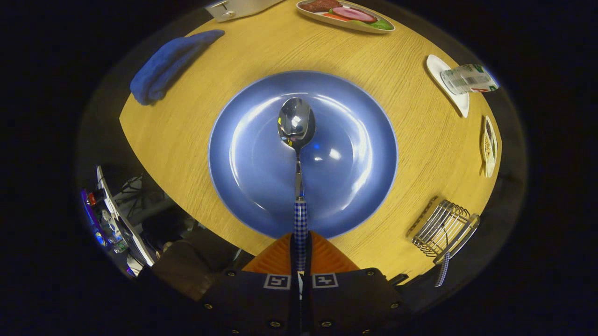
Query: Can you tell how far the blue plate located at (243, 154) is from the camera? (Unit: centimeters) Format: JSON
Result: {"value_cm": 16.3}
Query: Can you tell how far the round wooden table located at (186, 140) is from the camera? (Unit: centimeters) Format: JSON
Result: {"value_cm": 17.0}
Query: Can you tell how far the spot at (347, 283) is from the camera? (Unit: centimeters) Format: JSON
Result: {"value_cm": 5.8}
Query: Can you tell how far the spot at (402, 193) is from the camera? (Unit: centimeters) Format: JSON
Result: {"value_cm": 18.2}
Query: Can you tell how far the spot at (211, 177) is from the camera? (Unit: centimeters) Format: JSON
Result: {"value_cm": 14.3}
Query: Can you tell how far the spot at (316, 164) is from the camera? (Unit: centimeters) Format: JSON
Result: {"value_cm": 16.9}
